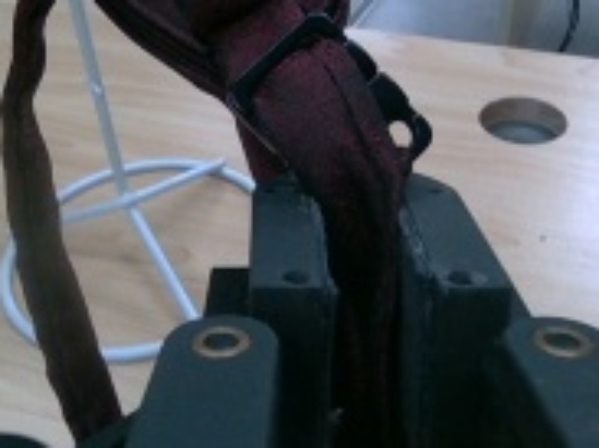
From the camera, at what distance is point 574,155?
38.3cm

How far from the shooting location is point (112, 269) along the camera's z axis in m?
0.340

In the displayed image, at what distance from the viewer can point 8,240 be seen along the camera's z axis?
0.353 m

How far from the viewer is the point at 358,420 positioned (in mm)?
91

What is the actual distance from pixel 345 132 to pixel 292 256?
0.022 meters

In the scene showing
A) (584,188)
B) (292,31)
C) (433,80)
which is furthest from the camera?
(433,80)

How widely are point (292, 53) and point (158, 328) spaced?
0.230 metres

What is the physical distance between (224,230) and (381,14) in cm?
184.8

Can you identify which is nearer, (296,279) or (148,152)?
(296,279)

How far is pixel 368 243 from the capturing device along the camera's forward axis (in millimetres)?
93

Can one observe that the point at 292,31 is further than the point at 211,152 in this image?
No

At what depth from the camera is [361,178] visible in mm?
94

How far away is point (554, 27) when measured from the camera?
1.842 m

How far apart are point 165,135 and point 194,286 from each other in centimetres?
12.7

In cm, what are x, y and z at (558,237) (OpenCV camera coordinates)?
(12.2, 0.6, 33.8)

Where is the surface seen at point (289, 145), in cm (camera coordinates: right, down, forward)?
(-0.1, -1.1, 9.7)

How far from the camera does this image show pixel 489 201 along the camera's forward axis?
0.359 m

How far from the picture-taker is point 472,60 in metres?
0.464

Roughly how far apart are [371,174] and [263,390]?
3.9 cm

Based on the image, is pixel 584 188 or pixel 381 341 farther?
pixel 584 188

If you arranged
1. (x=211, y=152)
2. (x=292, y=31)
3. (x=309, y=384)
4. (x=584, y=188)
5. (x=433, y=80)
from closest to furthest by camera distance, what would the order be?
(x=309, y=384) → (x=292, y=31) → (x=584, y=188) → (x=211, y=152) → (x=433, y=80)

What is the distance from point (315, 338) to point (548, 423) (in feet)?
0.083

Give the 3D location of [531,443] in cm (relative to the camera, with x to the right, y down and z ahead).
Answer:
(2.1, 1.9, 6.4)
